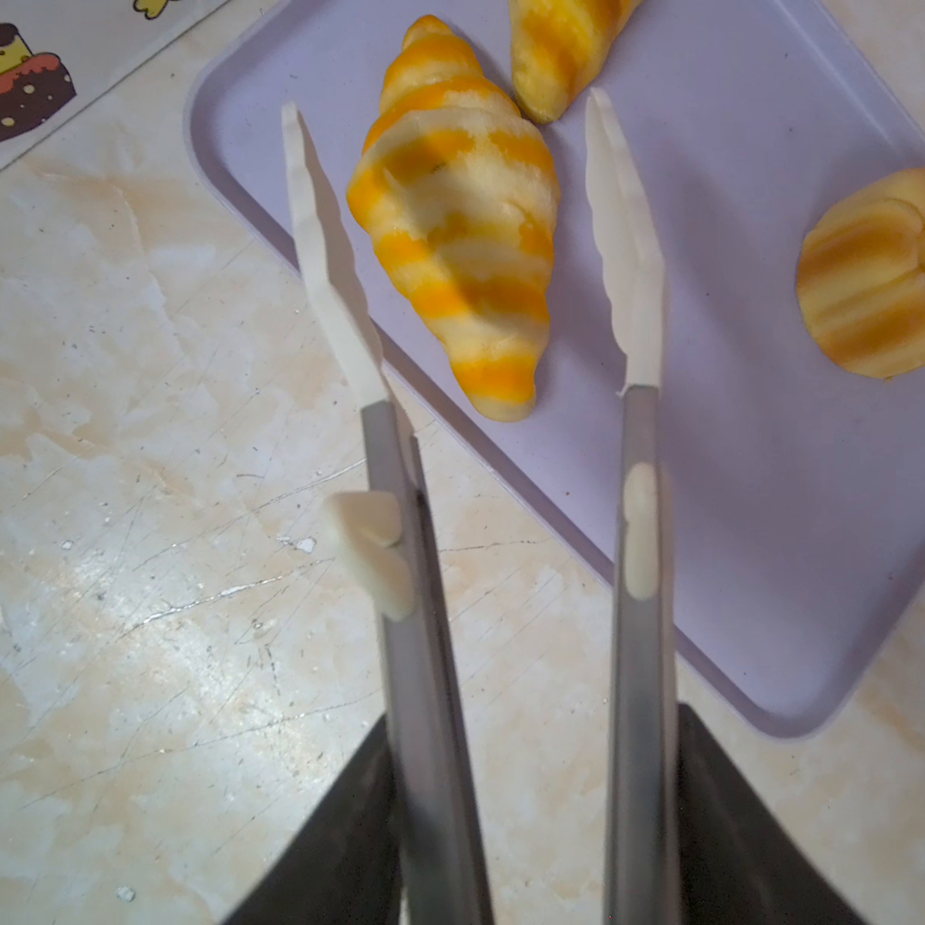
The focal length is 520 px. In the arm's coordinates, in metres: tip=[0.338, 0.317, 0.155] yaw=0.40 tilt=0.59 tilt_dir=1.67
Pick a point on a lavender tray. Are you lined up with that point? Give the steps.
Lavender tray: pixel (787, 522)
Where the gripper would land: (473, 608)
Gap right in the picture ≈ 0.156 m
Gap up in the picture ≈ 0.036 m
Picture right, in the arm's axes = (cos(yaw), sin(yaw)) = (cos(0.40), sin(0.40)) = (0.921, 0.389)
Picture up, in the arm's axes = (-sin(yaw), cos(yaw)) = (-0.389, 0.921)
Move = gap right * picture right + gap up * picture up = 0.156 * (0.921, 0.389) + 0.036 * (-0.389, 0.921) = (0.130, 0.094) m
Goal = tip + move = (0.338, 0.317) + (0.130, 0.094) = (0.468, 0.411) m
Length of the move = sqrt(0.130^2 + 0.094^2) = 0.160 m
Lined up (within 0.02 m)? 0.160 >= 0.02, so no
